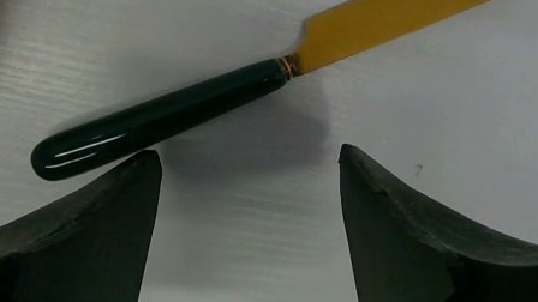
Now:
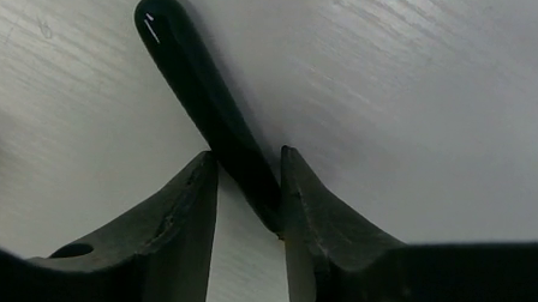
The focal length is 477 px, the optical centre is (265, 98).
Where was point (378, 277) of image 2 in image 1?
on the gripper
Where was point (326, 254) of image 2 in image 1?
on the gripper
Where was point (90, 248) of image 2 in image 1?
on the gripper
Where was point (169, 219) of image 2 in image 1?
on the gripper
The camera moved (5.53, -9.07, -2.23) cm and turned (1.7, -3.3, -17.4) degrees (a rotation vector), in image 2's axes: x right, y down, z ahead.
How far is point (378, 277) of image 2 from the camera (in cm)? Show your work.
Match in image 1: it moves with the camera, so can't triangulate
Depth ≈ 3.8 cm
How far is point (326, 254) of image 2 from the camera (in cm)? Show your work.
Match in image 1: it moves with the camera, so can't triangulate
Depth ≈ 6.9 cm
